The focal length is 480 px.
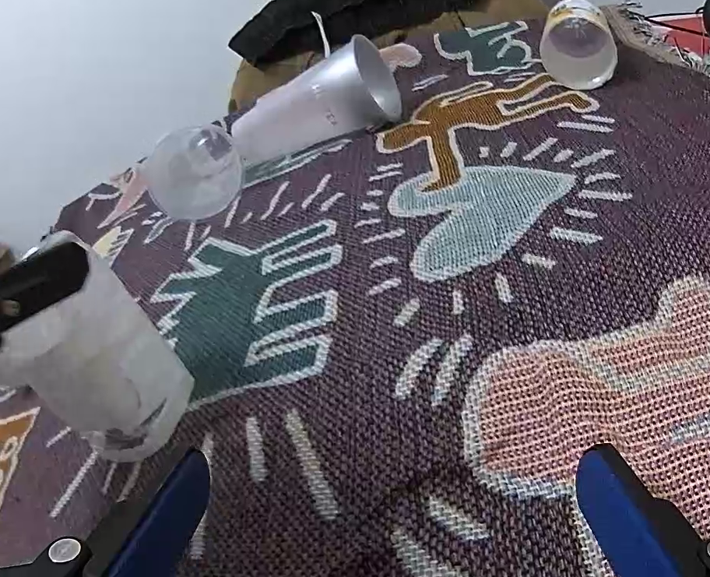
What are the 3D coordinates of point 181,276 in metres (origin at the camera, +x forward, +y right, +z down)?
(0.341, -0.129, -0.010)

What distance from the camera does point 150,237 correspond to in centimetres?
44.5

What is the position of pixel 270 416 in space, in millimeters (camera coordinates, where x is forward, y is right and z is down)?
(197, -36, 54)

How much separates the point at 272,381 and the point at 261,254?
0.395 feet

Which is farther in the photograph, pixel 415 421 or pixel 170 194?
pixel 170 194

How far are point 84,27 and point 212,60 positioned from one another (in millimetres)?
593

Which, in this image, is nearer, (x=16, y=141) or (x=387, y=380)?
(x=387, y=380)

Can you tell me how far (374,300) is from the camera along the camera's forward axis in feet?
0.749

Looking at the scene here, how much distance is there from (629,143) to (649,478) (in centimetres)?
21.2

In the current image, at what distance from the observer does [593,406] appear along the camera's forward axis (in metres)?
0.138

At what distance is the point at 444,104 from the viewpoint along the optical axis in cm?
39.9

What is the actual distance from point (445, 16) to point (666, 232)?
54.9cm

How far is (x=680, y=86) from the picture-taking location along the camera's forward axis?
0.889ft

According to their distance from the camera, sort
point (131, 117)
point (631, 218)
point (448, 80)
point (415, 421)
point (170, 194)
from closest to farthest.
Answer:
1. point (415, 421)
2. point (631, 218)
3. point (170, 194)
4. point (448, 80)
5. point (131, 117)

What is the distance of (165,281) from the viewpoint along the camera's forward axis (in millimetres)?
349

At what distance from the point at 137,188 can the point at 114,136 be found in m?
1.516

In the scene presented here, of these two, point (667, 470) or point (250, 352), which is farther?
point (250, 352)

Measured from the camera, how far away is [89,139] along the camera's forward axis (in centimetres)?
180.2

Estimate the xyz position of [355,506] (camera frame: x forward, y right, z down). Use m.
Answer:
(0.150, -0.001, 0.073)

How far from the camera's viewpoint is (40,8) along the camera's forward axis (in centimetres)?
140.8

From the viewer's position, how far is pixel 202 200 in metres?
0.396

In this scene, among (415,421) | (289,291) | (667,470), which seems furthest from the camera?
(289,291)

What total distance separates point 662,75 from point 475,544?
365mm
